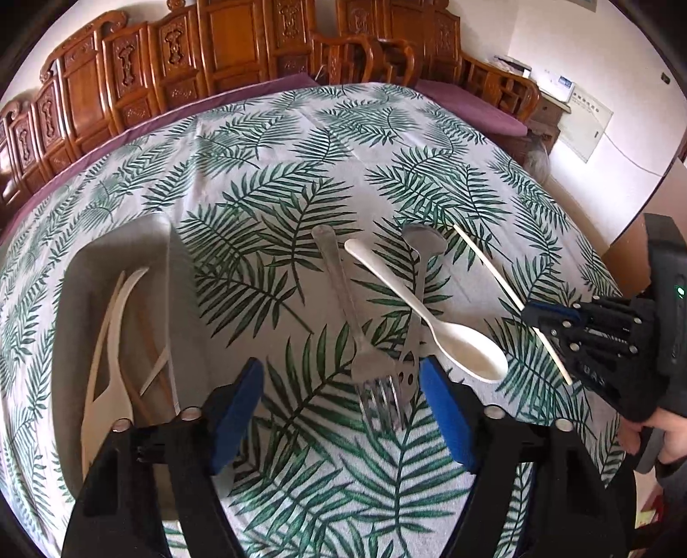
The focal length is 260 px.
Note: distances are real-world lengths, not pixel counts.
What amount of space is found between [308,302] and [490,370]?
0.455ft

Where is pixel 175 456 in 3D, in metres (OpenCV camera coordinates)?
(-0.047, 0.046, 0.052)

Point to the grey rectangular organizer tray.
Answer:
(77, 274)

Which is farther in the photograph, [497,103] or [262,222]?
[497,103]

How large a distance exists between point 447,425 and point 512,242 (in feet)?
0.78

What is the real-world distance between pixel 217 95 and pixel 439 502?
1.21 metres

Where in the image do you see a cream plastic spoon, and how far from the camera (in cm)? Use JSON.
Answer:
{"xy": [469, 350], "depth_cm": 17.2}

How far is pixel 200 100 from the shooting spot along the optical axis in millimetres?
713

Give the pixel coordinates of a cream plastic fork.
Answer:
(114, 350)

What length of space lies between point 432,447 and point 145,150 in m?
0.56

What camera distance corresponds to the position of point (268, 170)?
271 mm

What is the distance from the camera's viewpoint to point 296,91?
41.7 cm

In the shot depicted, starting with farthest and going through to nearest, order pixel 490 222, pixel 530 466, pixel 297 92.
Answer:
1. pixel 297 92
2. pixel 490 222
3. pixel 530 466

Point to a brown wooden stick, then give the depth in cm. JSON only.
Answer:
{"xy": [146, 343], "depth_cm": 15.9}

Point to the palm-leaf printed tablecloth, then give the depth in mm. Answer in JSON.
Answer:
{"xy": [266, 180], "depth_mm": 262}

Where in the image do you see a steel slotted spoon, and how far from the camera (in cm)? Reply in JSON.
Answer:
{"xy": [421, 281], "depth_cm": 20.4}

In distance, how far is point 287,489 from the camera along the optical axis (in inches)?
4.90

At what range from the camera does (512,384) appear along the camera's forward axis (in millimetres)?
164

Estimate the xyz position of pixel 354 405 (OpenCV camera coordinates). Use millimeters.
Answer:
(7, 71, 155)

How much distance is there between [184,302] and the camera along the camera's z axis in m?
0.15

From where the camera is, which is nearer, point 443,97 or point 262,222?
point 262,222

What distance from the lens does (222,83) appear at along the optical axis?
73.5cm

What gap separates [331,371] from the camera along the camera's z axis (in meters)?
0.17
